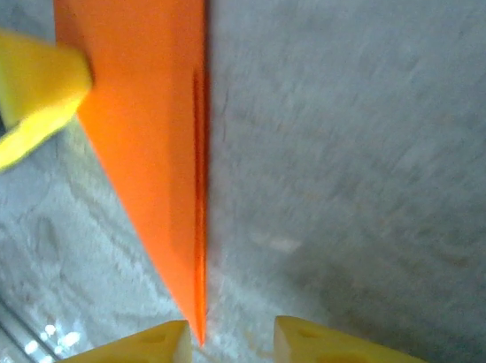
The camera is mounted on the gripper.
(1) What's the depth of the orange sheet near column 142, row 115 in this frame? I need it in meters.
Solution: Around 0.130 meters
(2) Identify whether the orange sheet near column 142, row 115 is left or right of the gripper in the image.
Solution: Left
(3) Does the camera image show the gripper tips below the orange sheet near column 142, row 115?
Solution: Yes
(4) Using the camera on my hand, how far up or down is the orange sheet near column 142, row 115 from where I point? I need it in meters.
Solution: 0.047 meters up
